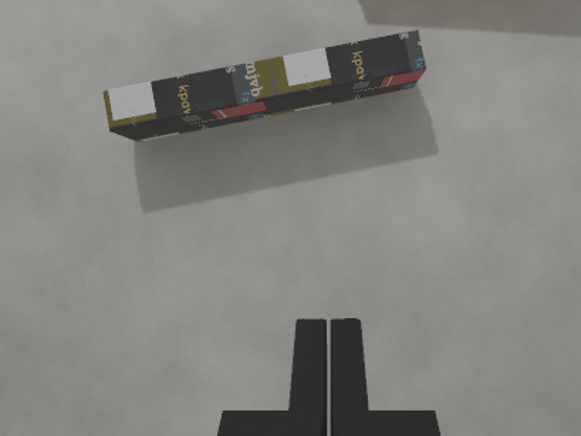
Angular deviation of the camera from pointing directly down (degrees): 3
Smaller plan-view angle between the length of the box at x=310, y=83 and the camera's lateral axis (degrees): 11
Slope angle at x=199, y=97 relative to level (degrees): 0
